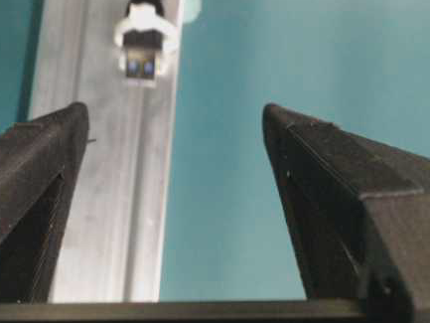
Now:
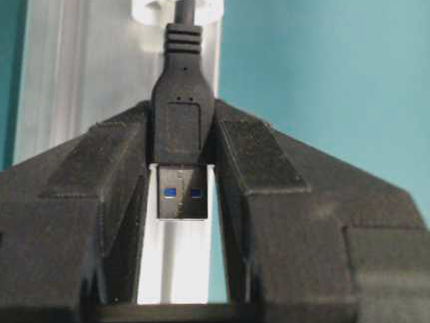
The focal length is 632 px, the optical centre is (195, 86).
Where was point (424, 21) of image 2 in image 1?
[333, 61]
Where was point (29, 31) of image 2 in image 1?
[39, 51]
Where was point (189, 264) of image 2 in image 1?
[148, 227]
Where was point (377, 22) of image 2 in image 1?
[298, 60]
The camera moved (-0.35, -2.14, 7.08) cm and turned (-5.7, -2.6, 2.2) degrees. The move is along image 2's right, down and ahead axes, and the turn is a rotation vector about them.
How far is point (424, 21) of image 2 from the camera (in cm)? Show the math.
Match in image 1: (333, 61)
Lens distortion: small
With the camera's turn undone = (333, 61) rotated by (5.7, 2.6, -2.2) degrees = (363, -9)
Disparity in x = 363 − 424 = -61 px
Pixels from centre = 363 − 195 = 168 px
Depth = (focal length × move right − pixels from centre × move ahead) / disparity = (632 × (-0.35) − 168 × 7.08) / (-61) = (-221.2 − 1189.44) / (-61) = -1410.64 / (-61) = 23.1 cm
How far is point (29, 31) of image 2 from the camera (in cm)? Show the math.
Match in image 1: (39, 51)
Lens distortion: small
With the camera's turn undone = (39, 51) rotated by (5.7, 2.6, -2.2) degrees = (65, -6)
Disparity in y = -6 − 31 = -37 px
Pixels from centre = -6 − 86 = -92 px
Depth = (focal length × move down − pixels from centre × move ahead) / disparity = (632 × (-2.14) − (-92) × 7.08) / (-37) = (-1352.48 − (-651.36)) / (-37) = -701.12 / (-37) = 18.9 cm
